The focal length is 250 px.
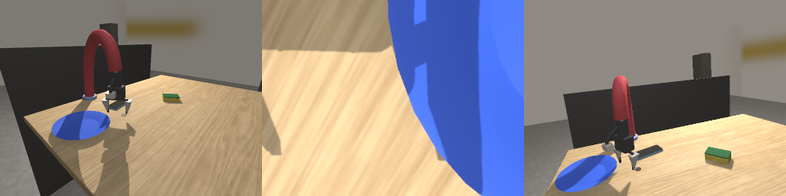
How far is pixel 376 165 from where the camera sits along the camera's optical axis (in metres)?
0.133

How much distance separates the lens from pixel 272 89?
5.05 inches

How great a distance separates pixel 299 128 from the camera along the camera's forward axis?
130 mm

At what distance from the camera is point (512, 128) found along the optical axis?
0.126 metres

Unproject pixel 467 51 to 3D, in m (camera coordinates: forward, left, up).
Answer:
(0.123, -0.035, 0.021)

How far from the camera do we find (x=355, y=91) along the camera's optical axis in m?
0.131

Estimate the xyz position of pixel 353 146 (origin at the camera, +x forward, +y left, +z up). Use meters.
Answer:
(0.132, 0.022, -0.027)

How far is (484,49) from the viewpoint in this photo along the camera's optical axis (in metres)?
0.127

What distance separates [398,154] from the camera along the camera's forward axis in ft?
0.437

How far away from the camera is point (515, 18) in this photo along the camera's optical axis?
0.423ft

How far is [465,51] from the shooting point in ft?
0.403

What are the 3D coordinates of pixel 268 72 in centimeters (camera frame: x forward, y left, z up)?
(12.8, 6.6, 1.4)
